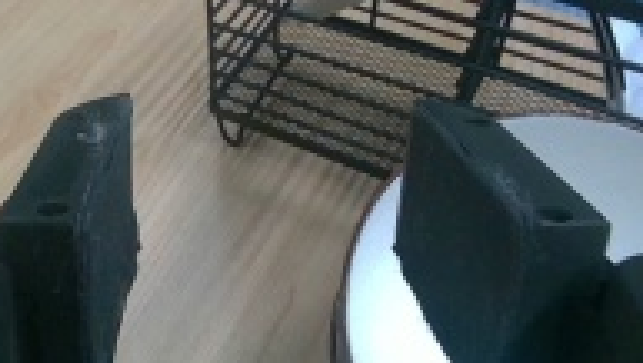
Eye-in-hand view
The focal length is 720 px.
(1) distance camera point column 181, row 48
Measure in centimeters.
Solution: Looks like 36.9 cm.
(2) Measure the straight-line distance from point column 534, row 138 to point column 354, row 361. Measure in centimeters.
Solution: Around 8.2 cm, point to point.
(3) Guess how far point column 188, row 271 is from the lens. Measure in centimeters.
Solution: It's roughly 28.7 cm from the lens.
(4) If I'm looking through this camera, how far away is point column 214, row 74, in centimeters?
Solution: Its depth is about 29.8 cm.
